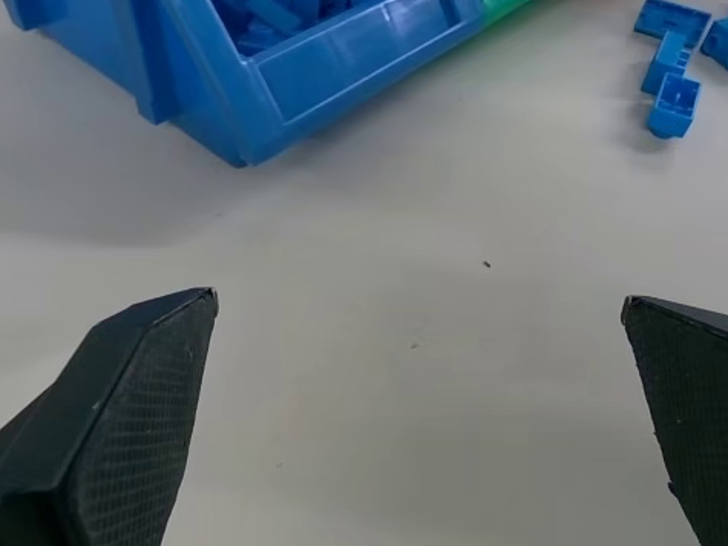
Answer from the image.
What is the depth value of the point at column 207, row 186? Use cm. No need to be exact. around 20 centimetres
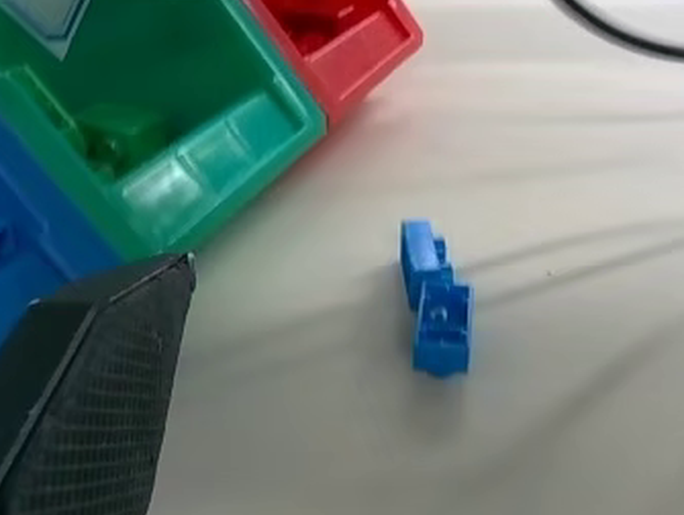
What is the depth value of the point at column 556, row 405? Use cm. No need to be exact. around 21 centimetres
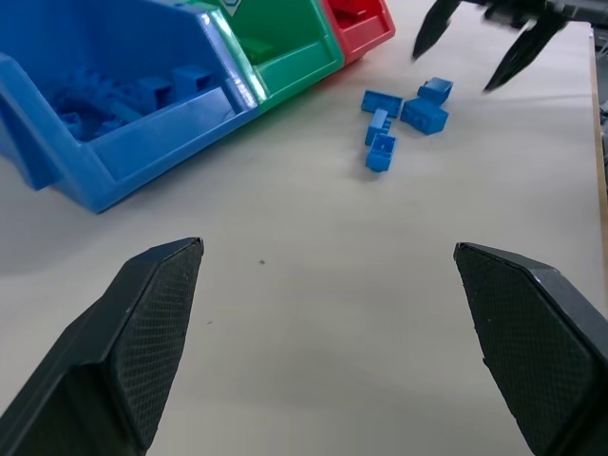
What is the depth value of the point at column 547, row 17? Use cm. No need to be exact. around 27 centimetres
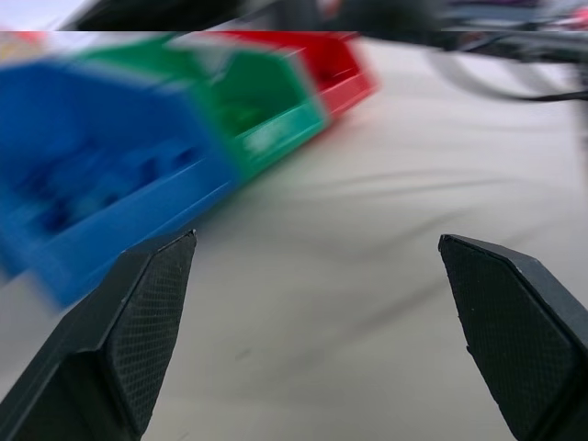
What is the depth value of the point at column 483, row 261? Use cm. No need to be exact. around 8 centimetres
